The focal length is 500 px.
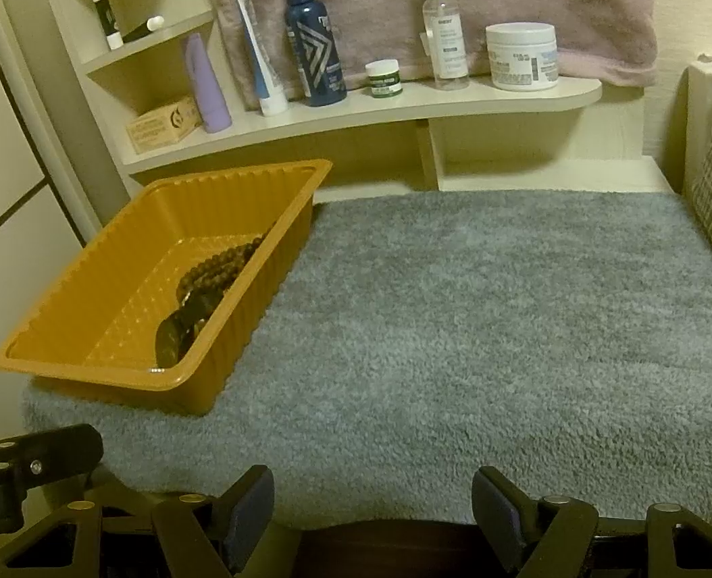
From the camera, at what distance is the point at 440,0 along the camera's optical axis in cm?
40.2

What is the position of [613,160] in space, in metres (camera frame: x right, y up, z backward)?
(0.281, 0.151, -0.497)

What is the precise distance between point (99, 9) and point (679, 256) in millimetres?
609

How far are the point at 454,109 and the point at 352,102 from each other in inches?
4.19

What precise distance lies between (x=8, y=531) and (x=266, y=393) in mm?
213

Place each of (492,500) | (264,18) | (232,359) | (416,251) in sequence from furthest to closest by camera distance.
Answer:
(264,18), (416,251), (232,359), (492,500)

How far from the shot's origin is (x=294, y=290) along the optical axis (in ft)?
1.35

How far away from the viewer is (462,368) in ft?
1.00

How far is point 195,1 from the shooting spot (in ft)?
1.58

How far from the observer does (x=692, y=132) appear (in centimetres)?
45.3

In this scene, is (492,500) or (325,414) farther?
(325,414)

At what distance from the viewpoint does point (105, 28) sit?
17.79 inches

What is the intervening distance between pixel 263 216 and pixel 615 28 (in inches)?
15.56

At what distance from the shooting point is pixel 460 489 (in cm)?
26.0

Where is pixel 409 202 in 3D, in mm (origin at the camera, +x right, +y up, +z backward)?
(50, 83, -476)

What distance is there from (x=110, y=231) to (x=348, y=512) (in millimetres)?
347

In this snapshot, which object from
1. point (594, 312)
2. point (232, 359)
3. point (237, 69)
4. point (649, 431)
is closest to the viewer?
point (649, 431)

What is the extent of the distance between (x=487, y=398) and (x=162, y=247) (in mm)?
379

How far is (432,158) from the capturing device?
463mm

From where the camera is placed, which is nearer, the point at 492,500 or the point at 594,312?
the point at 492,500

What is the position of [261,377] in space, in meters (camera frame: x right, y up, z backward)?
(-0.065, -0.060, -0.339)

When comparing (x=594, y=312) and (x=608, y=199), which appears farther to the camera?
(x=608, y=199)

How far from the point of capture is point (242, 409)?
0.32 m
